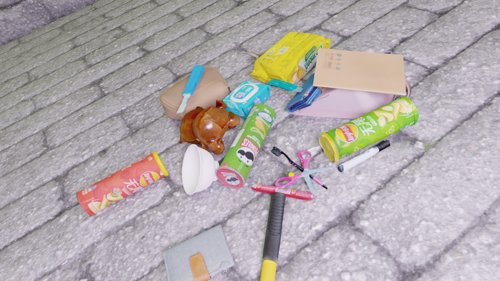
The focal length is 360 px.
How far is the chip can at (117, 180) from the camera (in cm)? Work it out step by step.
Opposite edges: (81, 205), (162, 162)
Actual size across the line of sight ≈ 23.0 cm
Size in the image = √((162 − 81)² + (205 − 162)²) = 92 px
Depth = focal length × actual size / size in the image = 360 × 23.0 / 92 = 90.0 cm
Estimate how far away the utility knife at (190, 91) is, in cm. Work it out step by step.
Opposite edges: (200, 65), (177, 113)
Actual size across the line of sight ≈ 15.2 cm
Size in the image = √((200 − 177)² + (113 − 65)²) = 53 px
Depth = focal length × actual size / size in the image = 360 × 15.2 / 53 = 103.2 cm
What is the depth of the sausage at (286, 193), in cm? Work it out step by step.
Opposite edges: (251, 186), (314, 197)
Actual size across the line of sight ≈ 13.8 cm
Size in the image = √((314 − 251)² + (197 − 186)²) = 64 px
Depth = focal length × actual size / size in the image = 360 × 13.8 / 64 = 77.6 cm
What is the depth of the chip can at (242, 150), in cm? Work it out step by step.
Opposite edges: (264, 104), (226, 186)
Actual size across the line of sight ≈ 22.2 cm
Size in the image = √((264 − 226)² + (186 − 104)²) = 90 px
Depth = focal length × actual size / size in the image = 360 × 22.2 / 90 = 88.8 cm
